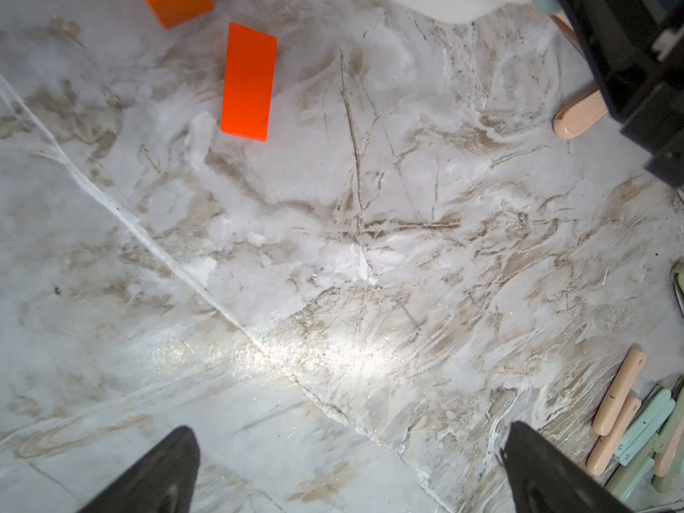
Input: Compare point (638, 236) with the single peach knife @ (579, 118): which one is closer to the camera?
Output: It's the single peach knife @ (579, 118).
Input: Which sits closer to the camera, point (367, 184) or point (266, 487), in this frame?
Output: That's point (367, 184).
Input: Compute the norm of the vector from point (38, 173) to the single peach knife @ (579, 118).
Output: I'd say 34.8 cm.
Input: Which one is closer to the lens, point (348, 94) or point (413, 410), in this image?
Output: That would be point (348, 94).
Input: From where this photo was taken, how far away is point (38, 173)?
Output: Point (38, 173) sits about 16.8 cm away.
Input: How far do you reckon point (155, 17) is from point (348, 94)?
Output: I'd say 10.6 cm.
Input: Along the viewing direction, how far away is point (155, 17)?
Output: About 16.4 cm from the camera.
